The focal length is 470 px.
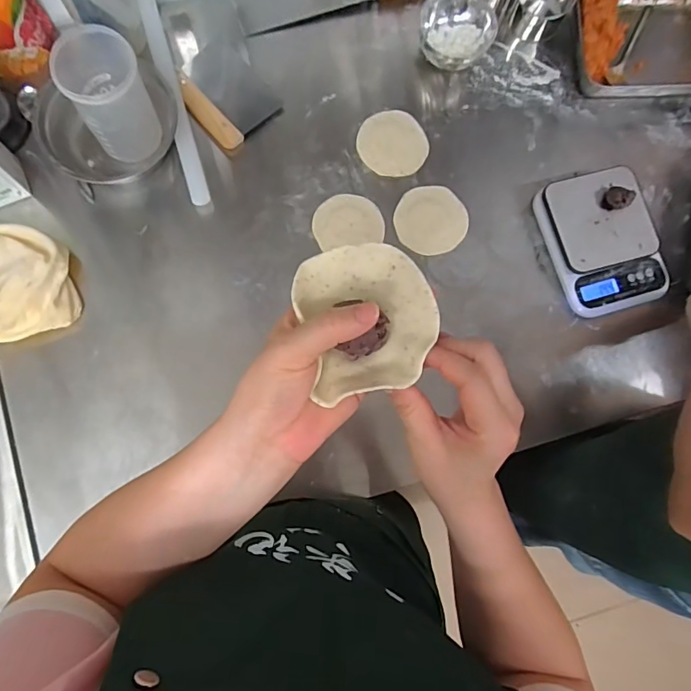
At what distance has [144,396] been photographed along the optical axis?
2.114ft

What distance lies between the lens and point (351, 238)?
0.689 meters

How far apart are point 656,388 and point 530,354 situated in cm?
18.6

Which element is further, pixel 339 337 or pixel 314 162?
pixel 314 162

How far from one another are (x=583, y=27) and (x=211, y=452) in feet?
2.672

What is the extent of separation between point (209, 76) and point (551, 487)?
86.9 centimetres

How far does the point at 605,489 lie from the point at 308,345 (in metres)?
0.521

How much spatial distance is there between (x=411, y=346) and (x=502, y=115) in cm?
59.6

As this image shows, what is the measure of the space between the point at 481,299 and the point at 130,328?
1.654ft

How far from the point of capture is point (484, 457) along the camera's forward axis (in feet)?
0.907

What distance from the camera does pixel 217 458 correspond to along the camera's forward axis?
0.914 feet

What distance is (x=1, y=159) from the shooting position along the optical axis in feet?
2.016

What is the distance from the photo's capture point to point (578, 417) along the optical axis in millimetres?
672

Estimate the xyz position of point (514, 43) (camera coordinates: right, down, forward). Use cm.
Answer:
(27.4, -49.0, 81.4)

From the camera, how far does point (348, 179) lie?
713 mm

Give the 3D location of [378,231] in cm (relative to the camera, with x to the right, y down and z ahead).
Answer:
(4.7, -16.1, 68.8)

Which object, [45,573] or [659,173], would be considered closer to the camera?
[45,573]

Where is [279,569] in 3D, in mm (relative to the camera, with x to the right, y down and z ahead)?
(-46, 157, 314)

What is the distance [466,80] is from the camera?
30.16 inches

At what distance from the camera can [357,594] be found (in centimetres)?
31.1

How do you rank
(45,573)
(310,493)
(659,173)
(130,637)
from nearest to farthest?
(130,637) → (45,573) → (310,493) → (659,173)

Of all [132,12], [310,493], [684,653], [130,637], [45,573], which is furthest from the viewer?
[684,653]

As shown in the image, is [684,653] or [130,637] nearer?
[130,637]
